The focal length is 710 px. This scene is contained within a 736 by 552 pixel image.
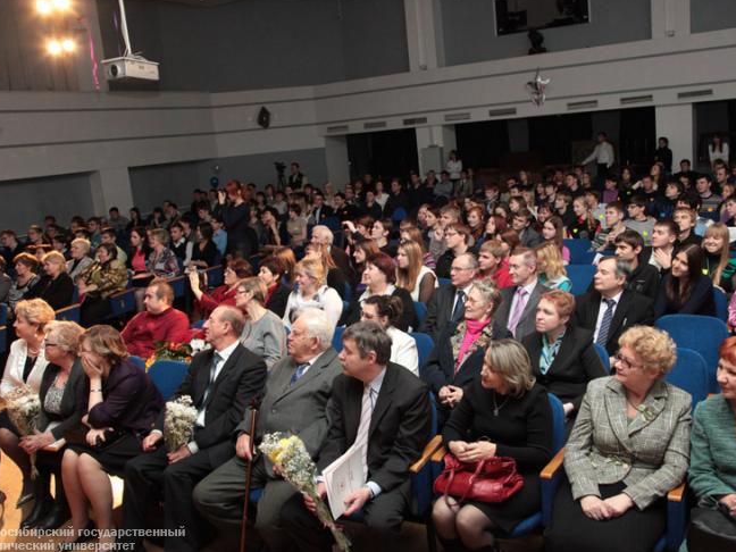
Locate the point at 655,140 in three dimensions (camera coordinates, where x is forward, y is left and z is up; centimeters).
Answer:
(1418, -586, 276)

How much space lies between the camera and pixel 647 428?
277 cm

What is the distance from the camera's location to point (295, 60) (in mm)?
16856

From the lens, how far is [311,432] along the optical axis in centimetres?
344

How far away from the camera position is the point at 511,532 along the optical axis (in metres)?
2.87

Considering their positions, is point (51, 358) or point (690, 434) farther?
point (51, 358)

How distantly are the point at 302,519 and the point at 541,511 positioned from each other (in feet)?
3.40

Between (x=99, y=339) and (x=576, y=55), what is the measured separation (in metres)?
11.6

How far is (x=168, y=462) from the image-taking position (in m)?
3.76

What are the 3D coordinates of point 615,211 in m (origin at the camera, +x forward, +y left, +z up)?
(6.87, -2.43, 0.63)

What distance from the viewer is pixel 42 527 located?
424cm

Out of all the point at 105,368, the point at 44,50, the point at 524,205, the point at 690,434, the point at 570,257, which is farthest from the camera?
the point at 44,50

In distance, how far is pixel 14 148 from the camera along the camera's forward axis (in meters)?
12.4

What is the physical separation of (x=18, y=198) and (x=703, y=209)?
36.9 ft

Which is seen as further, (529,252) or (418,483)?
(529,252)

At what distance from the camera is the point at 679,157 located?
1271 centimetres

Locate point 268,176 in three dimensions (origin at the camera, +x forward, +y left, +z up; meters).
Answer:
(16.52, 2.29, 2.30)

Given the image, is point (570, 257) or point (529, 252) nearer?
point (529, 252)

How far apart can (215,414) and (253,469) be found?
413 mm

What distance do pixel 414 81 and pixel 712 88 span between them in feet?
19.4

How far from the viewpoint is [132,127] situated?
14.3m

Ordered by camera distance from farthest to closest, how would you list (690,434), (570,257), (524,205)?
(524,205) → (570,257) → (690,434)

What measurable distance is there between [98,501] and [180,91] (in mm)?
13206
